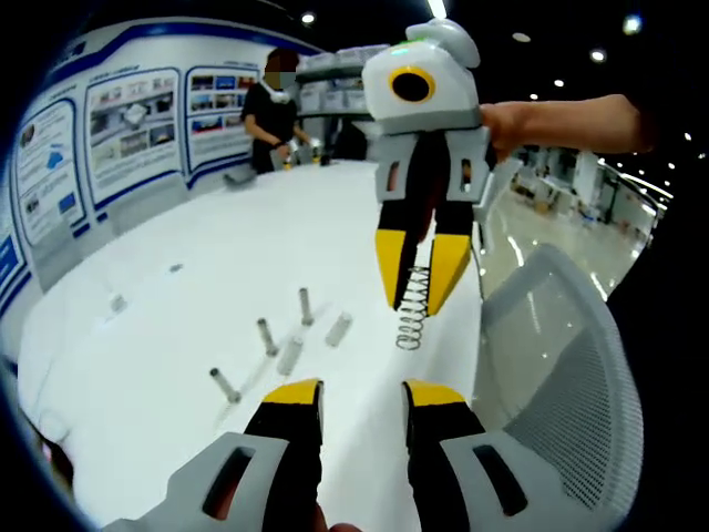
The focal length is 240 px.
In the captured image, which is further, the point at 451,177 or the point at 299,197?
the point at 299,197

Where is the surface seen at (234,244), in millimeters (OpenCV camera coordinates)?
(-296, -65, 505)

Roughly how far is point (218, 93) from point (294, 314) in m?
2.495

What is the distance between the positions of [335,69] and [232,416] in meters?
2.750

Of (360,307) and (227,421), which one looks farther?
(360,307)

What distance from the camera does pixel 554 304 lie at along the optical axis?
235 millimetres

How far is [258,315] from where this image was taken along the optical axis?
325 millimetres

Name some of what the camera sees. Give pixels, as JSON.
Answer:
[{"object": "mesh chair", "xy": [554, 355]}]

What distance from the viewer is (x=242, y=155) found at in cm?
212.7

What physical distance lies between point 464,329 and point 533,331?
0.352 feet

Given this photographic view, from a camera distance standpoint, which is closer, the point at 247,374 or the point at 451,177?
the point at 451,177

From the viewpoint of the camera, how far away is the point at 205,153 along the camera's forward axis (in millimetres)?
1712

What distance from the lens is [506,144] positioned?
0.530 ft

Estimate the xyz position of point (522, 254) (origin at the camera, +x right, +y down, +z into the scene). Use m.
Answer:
(1.877, -0.199, 2.222)

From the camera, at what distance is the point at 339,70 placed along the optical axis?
179.5 cm

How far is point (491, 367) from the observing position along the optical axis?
0.933 feet

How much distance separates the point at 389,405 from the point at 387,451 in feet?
0.180

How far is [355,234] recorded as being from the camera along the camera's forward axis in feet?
1.853
